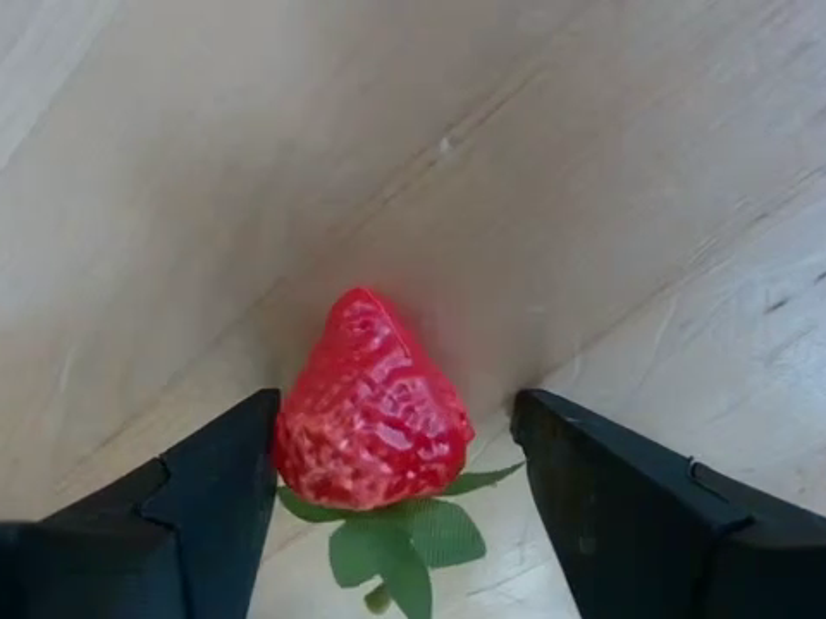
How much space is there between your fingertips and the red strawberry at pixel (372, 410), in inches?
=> 0.9
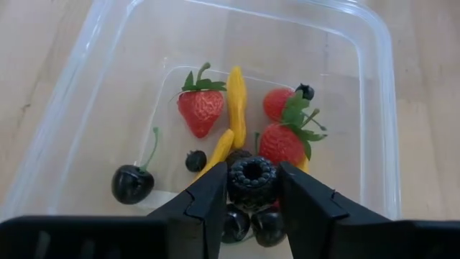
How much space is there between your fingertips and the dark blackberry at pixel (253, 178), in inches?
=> 0.3
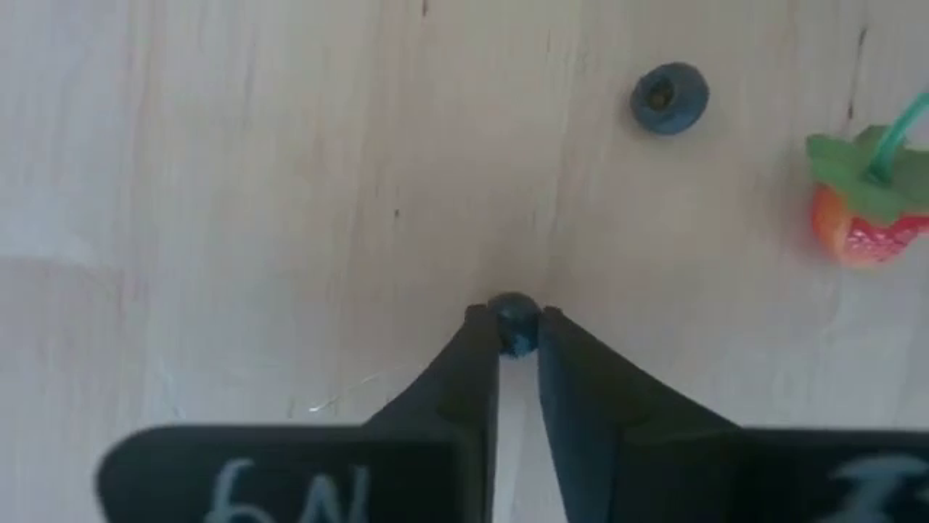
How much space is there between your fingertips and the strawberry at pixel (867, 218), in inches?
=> 3.0
